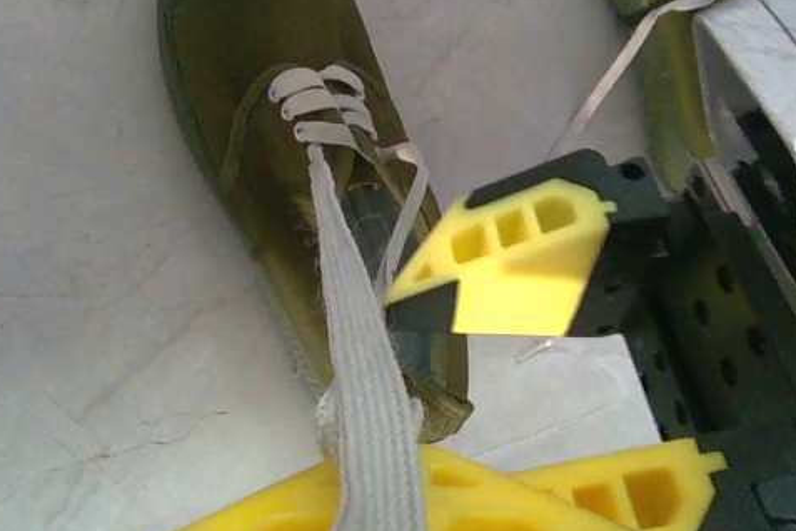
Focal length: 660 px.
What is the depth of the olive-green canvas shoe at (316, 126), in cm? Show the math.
Actual size ≈ 9.0 cm
Endpoints: (203, 174), (389, 97)
Size in the image = sqrt((389 - 203)^2 + (174 - 97)^2) = 201 px
Distance = focal length * actual size / size in the image = 660 * 9.0 / 201 = 29.6 cm
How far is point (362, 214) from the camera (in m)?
0.27
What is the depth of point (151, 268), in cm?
28.8
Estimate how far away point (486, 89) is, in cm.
39.7
